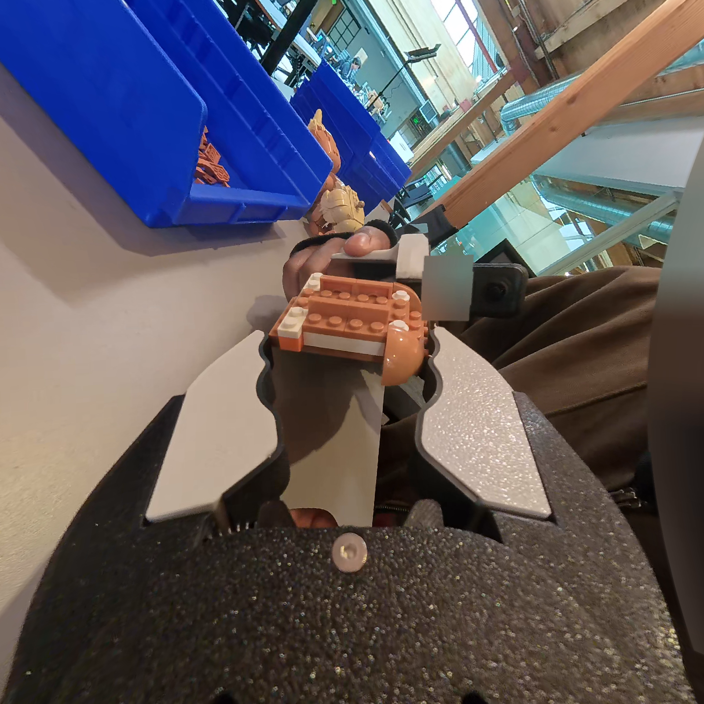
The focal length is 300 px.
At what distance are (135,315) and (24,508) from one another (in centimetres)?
10.8

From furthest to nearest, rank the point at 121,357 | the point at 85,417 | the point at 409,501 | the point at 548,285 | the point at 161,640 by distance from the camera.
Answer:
the point at 548,285 → the point at 409,501 → the point at 121,357 → the point at 85,417 → the point at 161,640

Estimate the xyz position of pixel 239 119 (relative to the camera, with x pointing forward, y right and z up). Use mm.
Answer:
(348, -133, 274)

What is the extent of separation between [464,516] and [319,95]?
958 millimetres

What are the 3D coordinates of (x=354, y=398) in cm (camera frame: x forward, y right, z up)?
(31.2, 0.2, -4.9)

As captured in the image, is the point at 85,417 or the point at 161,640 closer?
the point at 161,640

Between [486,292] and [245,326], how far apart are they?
20.5cm

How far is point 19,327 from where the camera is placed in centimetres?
13.7

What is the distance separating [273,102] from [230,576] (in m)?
0.439

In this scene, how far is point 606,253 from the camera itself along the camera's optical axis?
3872mm

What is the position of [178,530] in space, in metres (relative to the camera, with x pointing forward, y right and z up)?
(0.056, -0.033, -0.034)

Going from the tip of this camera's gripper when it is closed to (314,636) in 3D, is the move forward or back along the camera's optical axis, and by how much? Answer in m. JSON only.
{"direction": "back", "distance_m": 0.103}

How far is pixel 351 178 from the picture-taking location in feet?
2.448

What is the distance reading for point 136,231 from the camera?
0.704 feet

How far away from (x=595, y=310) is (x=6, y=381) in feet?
1.455

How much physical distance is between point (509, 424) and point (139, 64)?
0.258 meters

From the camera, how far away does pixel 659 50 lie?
117.2cm

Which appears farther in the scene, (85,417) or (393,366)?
(85,417)

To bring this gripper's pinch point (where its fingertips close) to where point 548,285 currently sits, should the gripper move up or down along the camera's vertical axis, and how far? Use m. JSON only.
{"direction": "up", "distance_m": 0.073}

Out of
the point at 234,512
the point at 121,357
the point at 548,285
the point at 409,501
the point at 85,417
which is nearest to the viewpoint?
the point at 234,512

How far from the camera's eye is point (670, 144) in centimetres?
264.2

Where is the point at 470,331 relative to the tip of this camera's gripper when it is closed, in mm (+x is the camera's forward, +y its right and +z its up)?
(257, 162, 18)

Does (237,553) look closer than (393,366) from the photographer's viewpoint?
Yes

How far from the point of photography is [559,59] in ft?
13.094

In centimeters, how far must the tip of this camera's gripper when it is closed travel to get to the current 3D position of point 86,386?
13.2

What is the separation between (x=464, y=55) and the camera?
481.6 cm

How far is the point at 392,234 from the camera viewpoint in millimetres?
193
